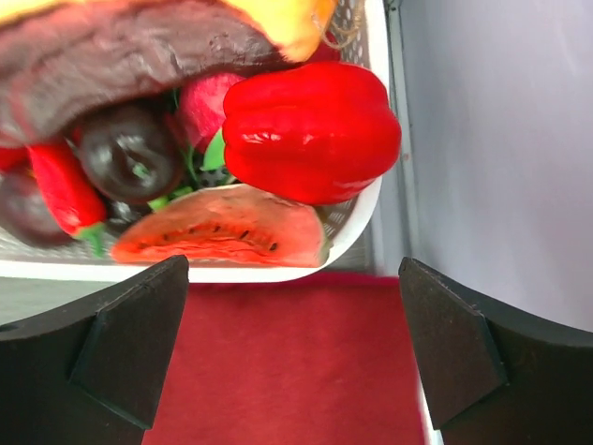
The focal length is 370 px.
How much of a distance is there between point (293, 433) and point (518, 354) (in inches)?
9.92

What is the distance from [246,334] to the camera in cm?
27.5

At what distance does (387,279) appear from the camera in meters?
0.285

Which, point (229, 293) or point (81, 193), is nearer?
point (81, 193)

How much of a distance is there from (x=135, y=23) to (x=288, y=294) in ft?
0.654

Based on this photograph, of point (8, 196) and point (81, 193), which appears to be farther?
point (8, 196)

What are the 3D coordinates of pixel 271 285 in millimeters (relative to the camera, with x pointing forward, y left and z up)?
(290, 20, -50)

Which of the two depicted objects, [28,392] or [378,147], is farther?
[378,147]

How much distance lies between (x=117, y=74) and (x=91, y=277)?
0.131 meters

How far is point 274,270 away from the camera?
9.11 inches

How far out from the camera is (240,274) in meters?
0.233

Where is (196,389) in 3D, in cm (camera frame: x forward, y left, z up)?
(28.6, 7.9, -13.1)

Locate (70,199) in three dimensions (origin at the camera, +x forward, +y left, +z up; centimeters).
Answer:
(23.7, 14.7, 1.5)

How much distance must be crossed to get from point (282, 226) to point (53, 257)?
17.8 centimetres

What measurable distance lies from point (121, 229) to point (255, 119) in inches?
5.64

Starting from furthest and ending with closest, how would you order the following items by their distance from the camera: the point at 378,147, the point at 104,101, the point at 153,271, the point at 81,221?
the point at 81,221 > the point at 104,101 > the point at 378,147 > the point at 153,271

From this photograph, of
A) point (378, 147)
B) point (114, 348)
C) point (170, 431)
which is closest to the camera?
point (114, 348)

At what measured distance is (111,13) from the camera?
189mm

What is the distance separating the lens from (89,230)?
24.2cm

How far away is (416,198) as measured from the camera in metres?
0.317

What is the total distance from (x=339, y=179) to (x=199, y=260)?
0.344ft

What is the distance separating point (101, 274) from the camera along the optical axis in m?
0.243

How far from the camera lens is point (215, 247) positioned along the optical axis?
8.74 inches
